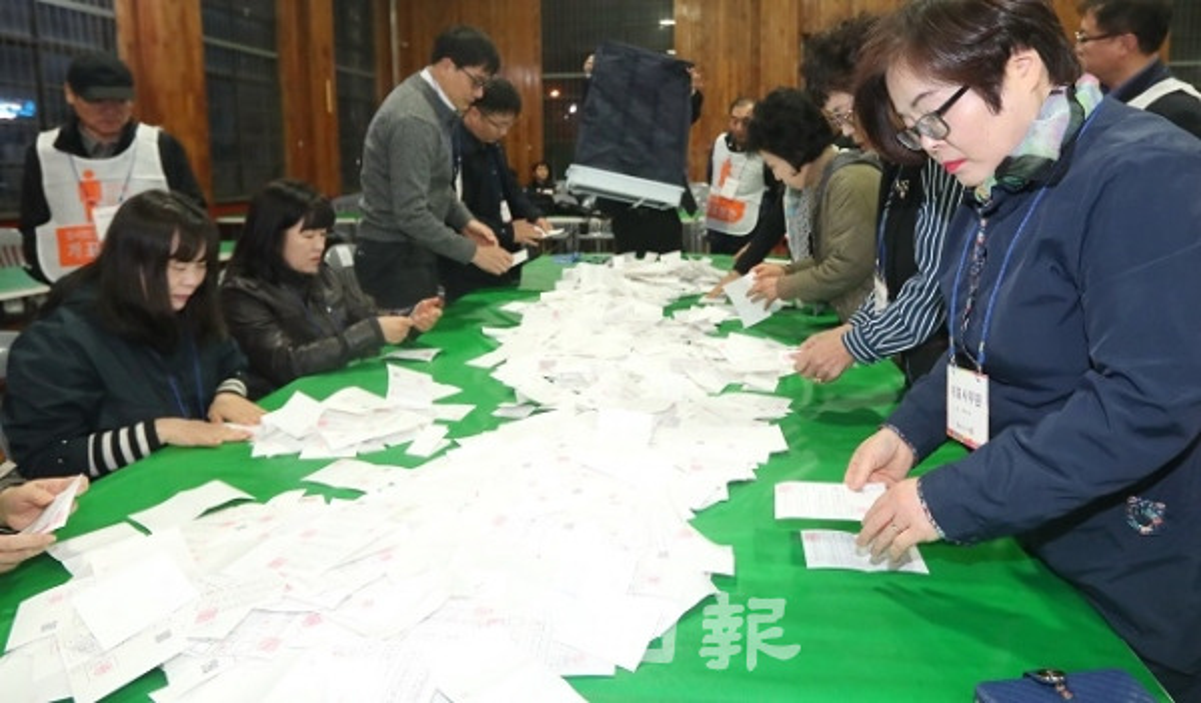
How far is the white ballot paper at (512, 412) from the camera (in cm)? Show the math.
Endpoints: (493, 411), (535, 412)
Physical size ~ 8.3 cm
Size in the image = sqrt((535 - 493)**2 + (412 - 411)**2) = 42 px
Focal length ~ 920 px
Distance from the camera = focal length * physical size / size in the image = 920 * 8.3 / 42 = 181.8 cm
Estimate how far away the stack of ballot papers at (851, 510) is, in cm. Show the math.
Endpoints: (775, 484), (928, 572)
Physical size ~ 25.0 cm
Size in the image = sqrt((928 - 775)**2 + (572 - 484)**2) = 177 px
Distance from the camera = focal length * physical size / size in the image = 920 * 25.0 / 177 = 129.9 cm
